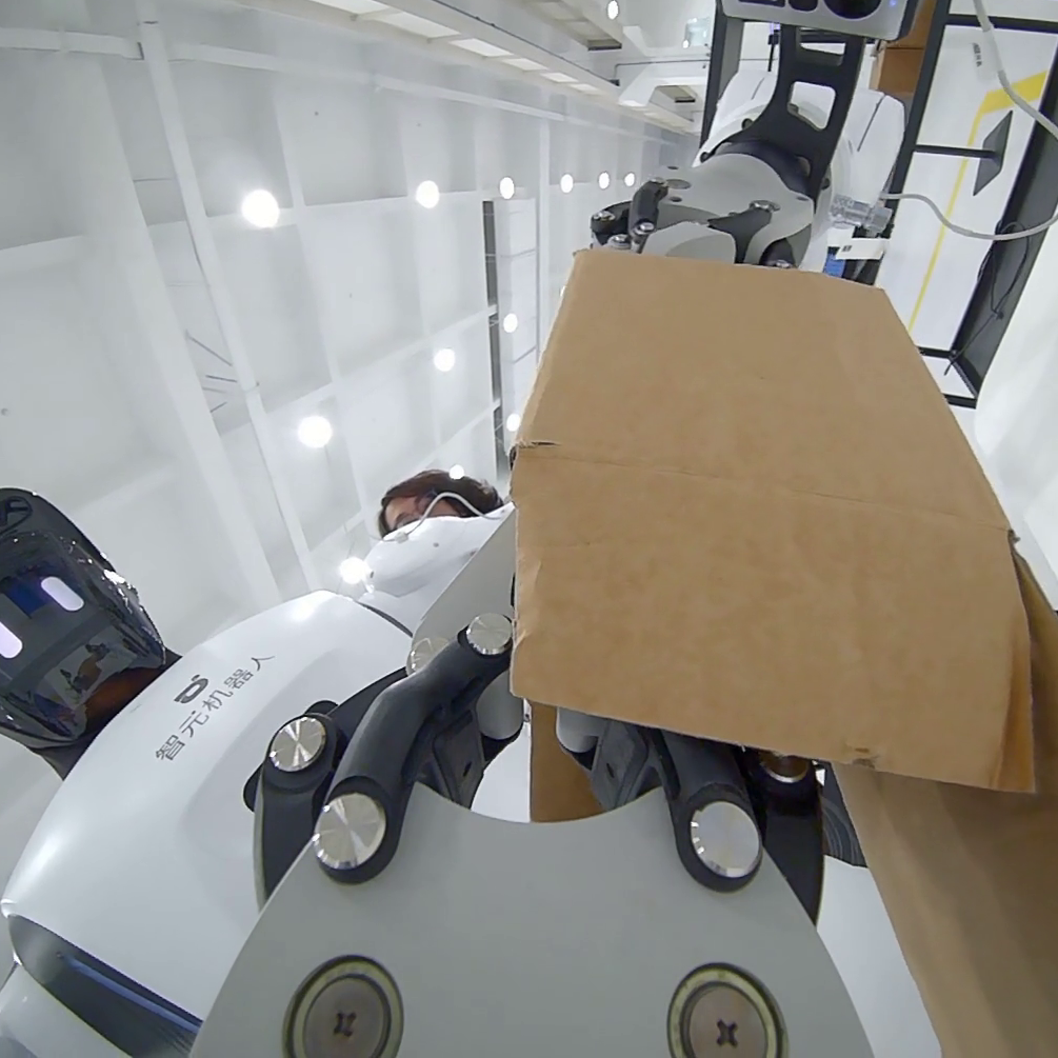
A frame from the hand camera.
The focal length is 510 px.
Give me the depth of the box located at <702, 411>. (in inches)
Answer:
3.3 inches
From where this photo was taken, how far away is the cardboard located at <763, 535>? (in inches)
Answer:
2.7 inches
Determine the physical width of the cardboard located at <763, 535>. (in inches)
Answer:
2.9 inches
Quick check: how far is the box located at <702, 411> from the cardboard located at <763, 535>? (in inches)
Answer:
1.0 inches
